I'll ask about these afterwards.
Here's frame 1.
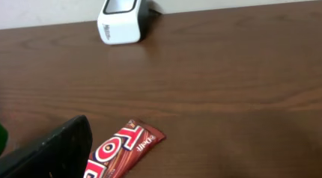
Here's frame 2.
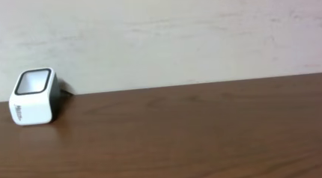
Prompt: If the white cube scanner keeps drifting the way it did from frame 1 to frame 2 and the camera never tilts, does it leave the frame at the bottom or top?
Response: Bottom

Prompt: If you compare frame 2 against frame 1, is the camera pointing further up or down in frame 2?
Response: Up

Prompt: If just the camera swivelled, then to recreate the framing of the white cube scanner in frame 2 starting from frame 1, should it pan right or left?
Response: Right

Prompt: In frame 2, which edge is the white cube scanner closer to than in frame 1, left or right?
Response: Left

